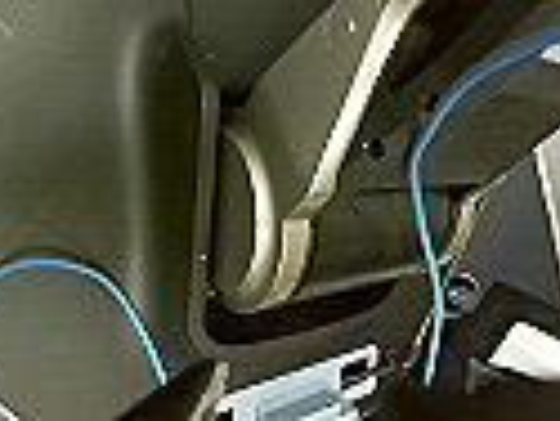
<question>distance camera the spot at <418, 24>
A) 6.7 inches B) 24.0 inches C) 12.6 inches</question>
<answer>A</answer>
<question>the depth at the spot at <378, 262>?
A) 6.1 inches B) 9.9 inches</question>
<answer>B</answer>
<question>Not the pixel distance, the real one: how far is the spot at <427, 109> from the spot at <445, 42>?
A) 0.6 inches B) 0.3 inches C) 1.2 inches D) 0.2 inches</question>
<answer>C</answer>
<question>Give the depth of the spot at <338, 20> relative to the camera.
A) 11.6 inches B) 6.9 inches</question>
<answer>B</answer>
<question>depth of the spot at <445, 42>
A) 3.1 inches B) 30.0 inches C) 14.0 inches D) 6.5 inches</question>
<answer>D</answer>
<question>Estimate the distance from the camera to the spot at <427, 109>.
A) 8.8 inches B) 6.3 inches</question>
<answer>B</answer>
